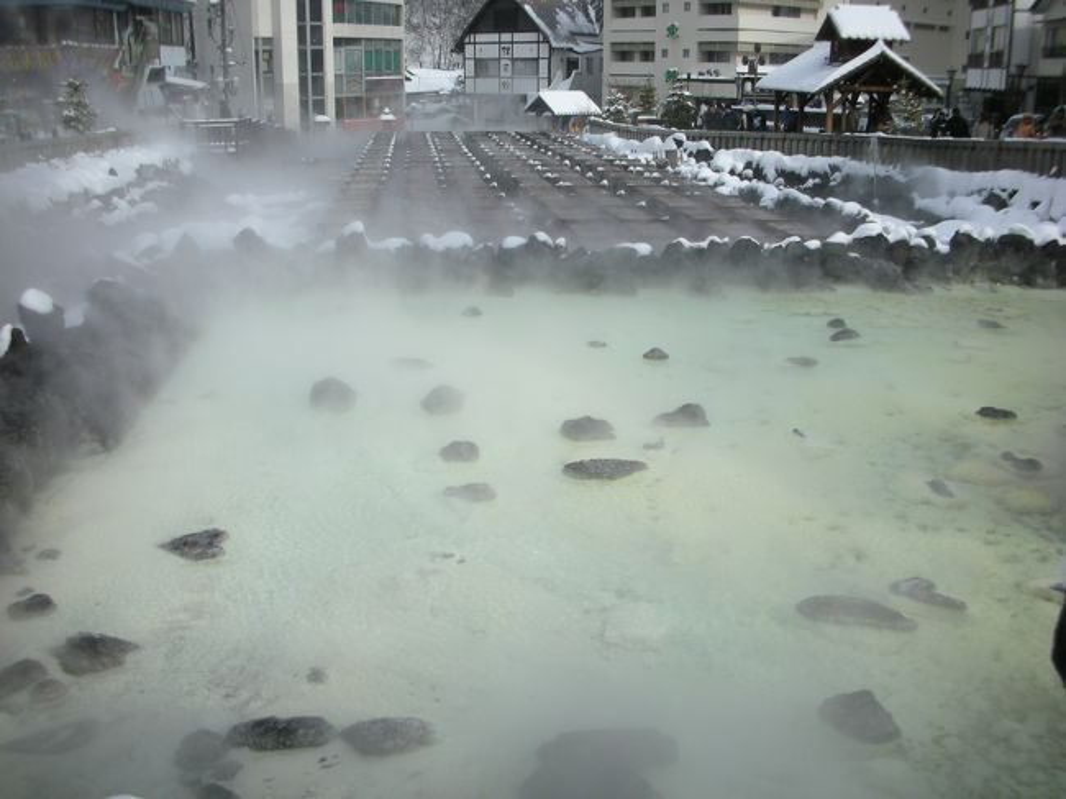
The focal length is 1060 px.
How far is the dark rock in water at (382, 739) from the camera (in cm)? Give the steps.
Endpoints: (345, 742), (433, 727)
True size ≈ 28.1 cm
Size in the image = sqrt((433 - 345)^2 + (742 - 727)^2) = 89 px
Depth = focal length * true size / size in the image = 1060 * 28.1 / 89 = 334.7 cm
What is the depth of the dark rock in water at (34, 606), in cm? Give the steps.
Endpoints: (7, 614), (53, 599)
True size ≈ 18.4 cm
Size in the image = sqrt((53 - 7)^2 + (614 - 599)^2) = 48 px
Depth = focal length * true size / size in the image = 1060 * 18.4 / 48 = 406.3 cm
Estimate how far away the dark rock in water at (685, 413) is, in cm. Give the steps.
Endpoints: (654, 420), (708, 420)
True size ≈ 32.4 cm
Size in the image = 708 - 654 = 54 px
Depth = focal length * true size / size in the image = 1060 * 32.4 / 54 = 636.0 cm
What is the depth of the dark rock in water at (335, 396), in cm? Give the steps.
Endpoints: (309, 394), (355, 394)
True size ≈ 28.7 cm
Size in the image = 355 - 309 = 46 px
Depth = focal length * true size / size in the image = 1060 * 28.7 / 46 = 661.3 cm
